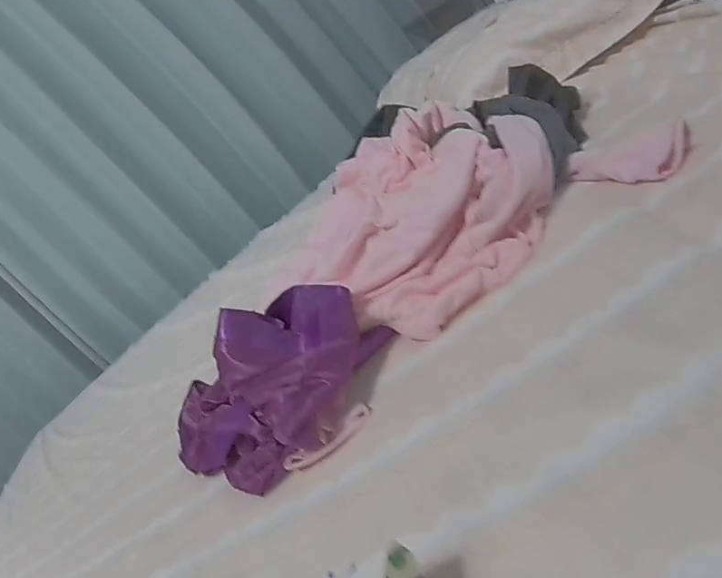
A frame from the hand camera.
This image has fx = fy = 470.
- How far does the camera sit from the spot at (287, 171), in metres? Tell me briefly.
- Depth: 1.50 m.
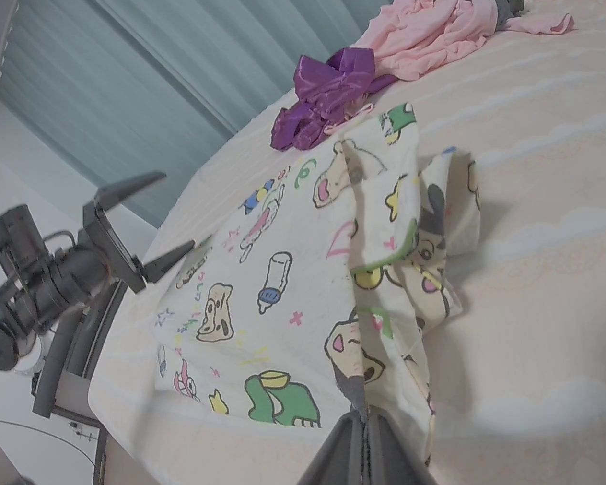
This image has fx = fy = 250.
- How far does the camera sit from the spot at (449, 425), in metres? Tell me briefly.
- Depth: 0.07 m.
